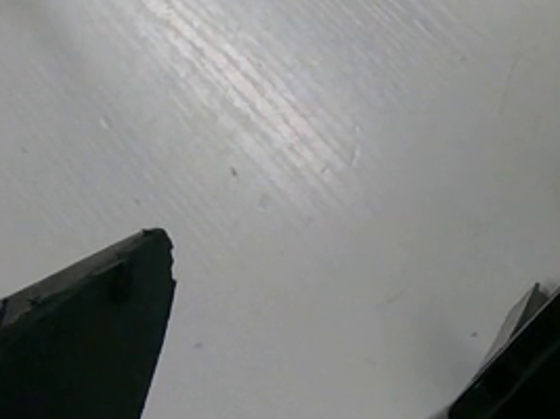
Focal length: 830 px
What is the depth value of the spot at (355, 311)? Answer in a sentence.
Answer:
Seen from the camera, the spot at (355, 311) lies at a depth of 30.4 centimeters.
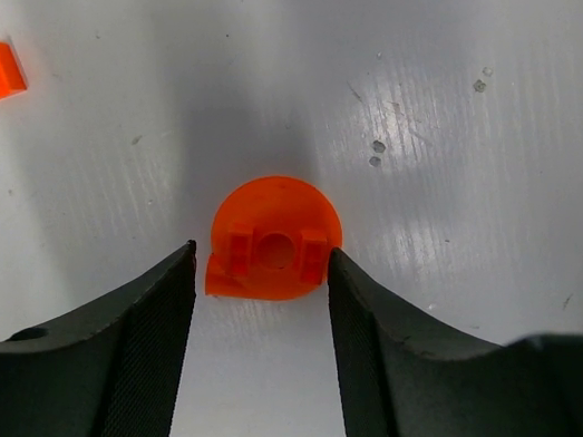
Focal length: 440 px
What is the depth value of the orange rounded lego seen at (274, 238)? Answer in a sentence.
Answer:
Seen from the camera, the orange rounded lego seen at (274, 238) lies at a depth of 14.9 centimeters.
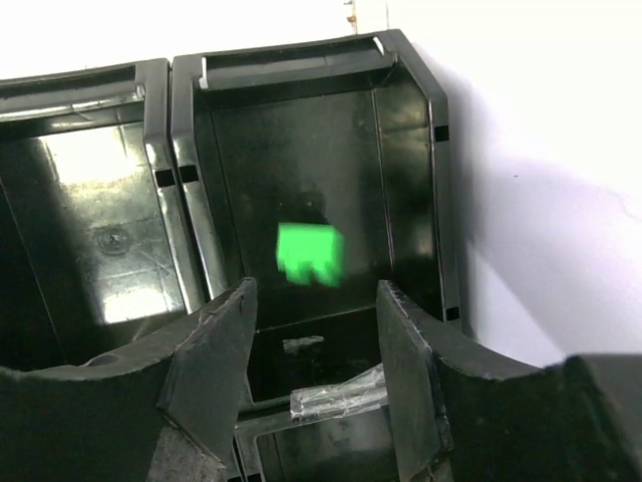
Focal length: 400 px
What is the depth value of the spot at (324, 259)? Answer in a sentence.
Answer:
Seen from the camera, the spot at (324, 259) lies at a depth of 25.9 centimeters.
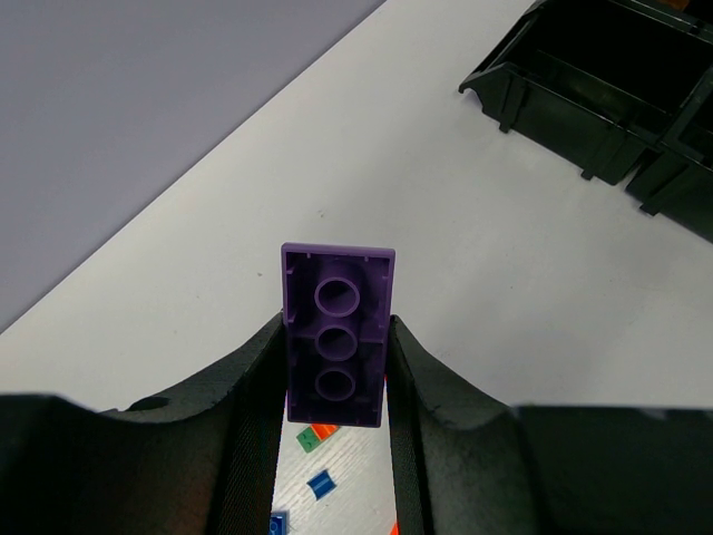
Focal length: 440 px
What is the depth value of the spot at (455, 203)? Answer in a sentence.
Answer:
Seen from the camera, the spot at (455, 203) lies at a depth of 41.0 centimeters.
